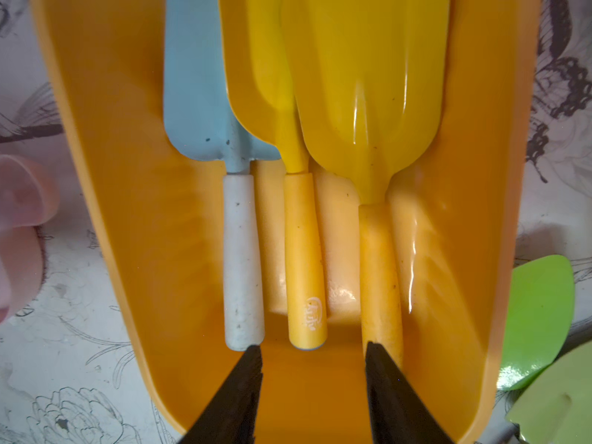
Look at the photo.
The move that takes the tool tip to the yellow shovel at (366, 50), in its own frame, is 1 inch to the right, 4 inches up and 2 inches forward.
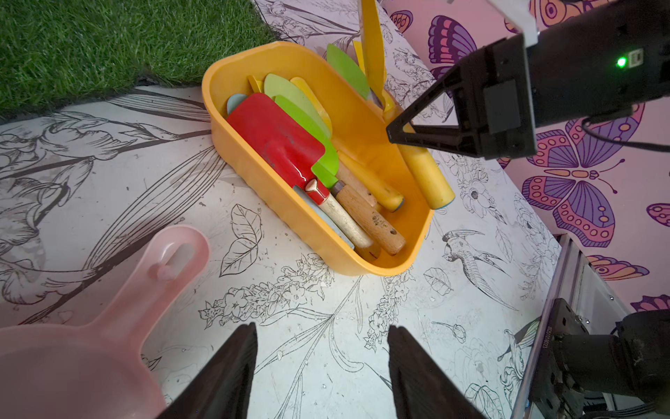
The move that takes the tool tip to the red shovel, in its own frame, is 2 inches to the left, 2 inches up and 6 inches forward.
